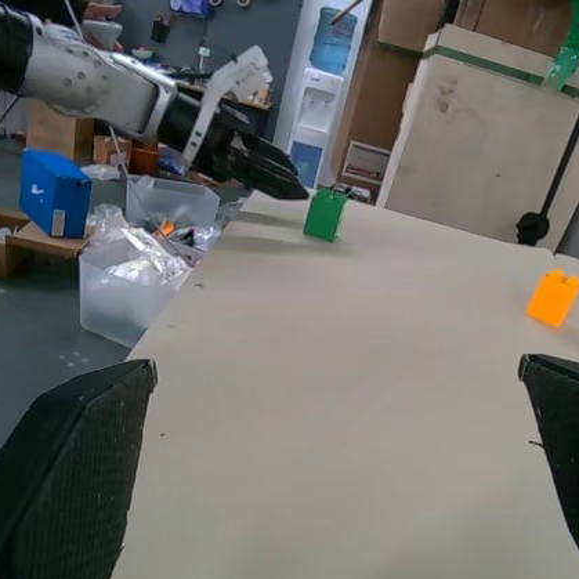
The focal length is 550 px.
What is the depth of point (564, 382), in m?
0.088
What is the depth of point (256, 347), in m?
0.315
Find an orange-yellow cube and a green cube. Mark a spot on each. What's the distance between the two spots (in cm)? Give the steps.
Orange-yellow cube: at (553, 300), depth ≈ 47.6 cm
Green cube: at (326, 207), depth ≈ 51.5 cm
Offset in the image plane ≈ 21.8 cm
Depth offset = 51.5 - 47.6 = 3.9 cm
Distance = √(offset in the image plane² + depth offset²) = √(21.8² + 3.9²) = 22.1 cm
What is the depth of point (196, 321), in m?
0.324
